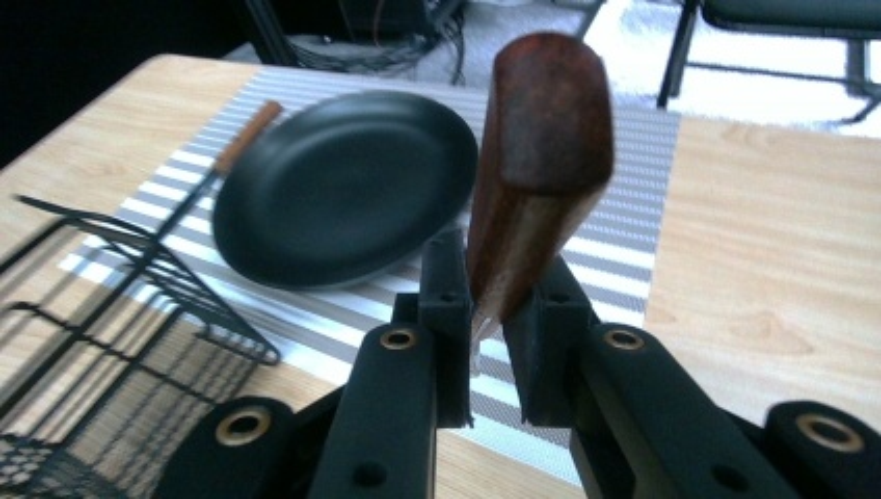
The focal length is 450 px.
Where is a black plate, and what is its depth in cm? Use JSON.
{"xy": [343, 190], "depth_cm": 36.6}
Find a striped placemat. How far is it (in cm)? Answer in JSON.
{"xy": [316, 323], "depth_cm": 30.4}
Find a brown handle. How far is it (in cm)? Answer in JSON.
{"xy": [271, 109], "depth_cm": 45.8}
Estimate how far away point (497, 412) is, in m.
0.248
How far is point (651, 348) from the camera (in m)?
0.068
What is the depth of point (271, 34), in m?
1.443
